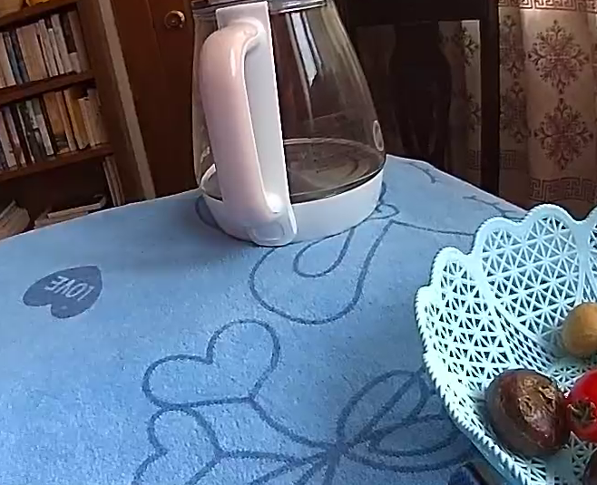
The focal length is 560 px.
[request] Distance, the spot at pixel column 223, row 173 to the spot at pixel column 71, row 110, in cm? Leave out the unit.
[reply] 159.6
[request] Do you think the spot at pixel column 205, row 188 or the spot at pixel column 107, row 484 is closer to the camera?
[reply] spot at pixel column 107, row 484
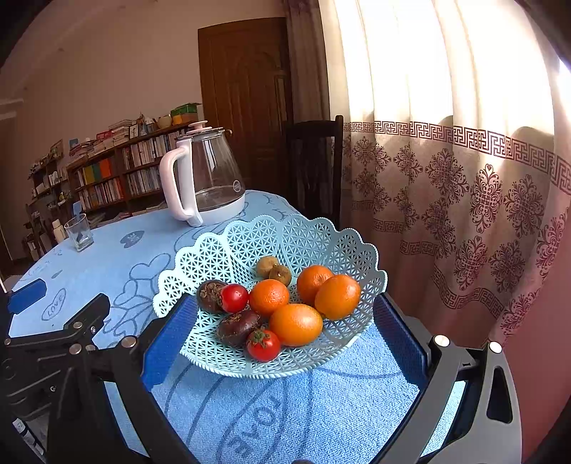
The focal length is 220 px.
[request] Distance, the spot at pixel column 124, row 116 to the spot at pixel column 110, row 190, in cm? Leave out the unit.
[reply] 75.7
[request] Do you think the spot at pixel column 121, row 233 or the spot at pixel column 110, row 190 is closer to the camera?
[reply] spot at pixel column 121, row 233
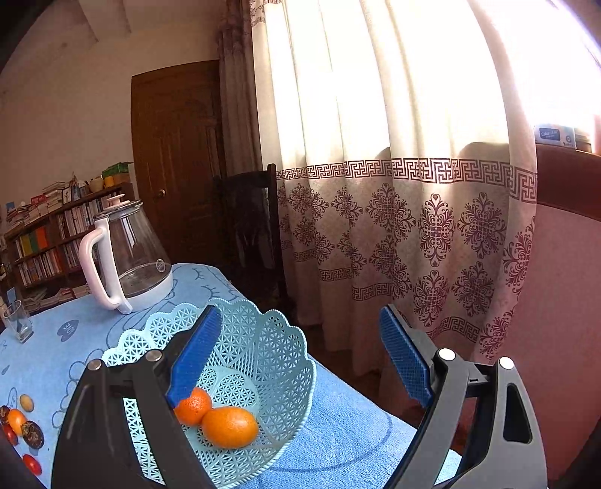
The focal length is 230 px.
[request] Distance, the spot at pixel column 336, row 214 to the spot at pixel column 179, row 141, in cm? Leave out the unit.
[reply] 159.7
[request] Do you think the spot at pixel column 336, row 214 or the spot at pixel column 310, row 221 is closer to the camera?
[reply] spot at pixel column 336, row 214
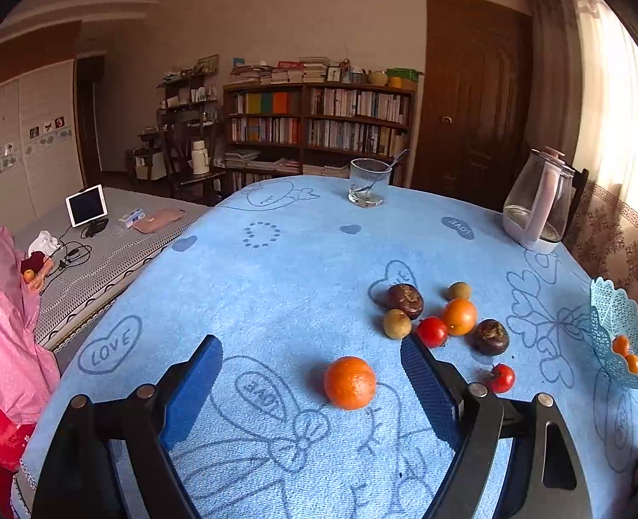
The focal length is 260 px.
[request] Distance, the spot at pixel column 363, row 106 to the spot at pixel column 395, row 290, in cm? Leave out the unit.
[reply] 182.6
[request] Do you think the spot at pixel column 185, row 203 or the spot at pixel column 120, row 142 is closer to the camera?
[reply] spot at pixel column 185, row 203
